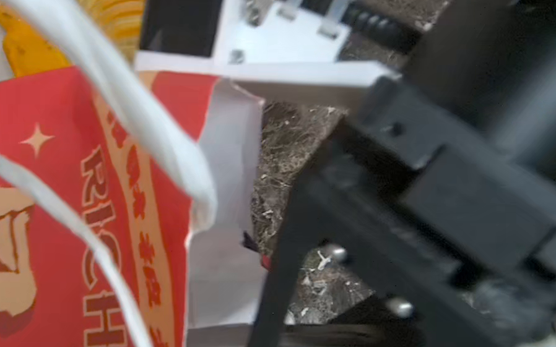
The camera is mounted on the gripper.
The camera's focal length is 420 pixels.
depth of the spot at pixel (430, 337): 4.6in
relative depth the spot at pixel (339, 346) wrt the spot at pixel (463, 315): 1.0in
measured distance the spot at pixel (430, 337) to the spot at pixel (480, 277): 0.7in
the spot at pixel (376, 149) observed depth: 4.6in
point-to-point distance the spot at pixel (339, 346)–the spot at pixel (538, 57): 3.6in
the spot at pixel (480, 277) camera depth: 4.4in
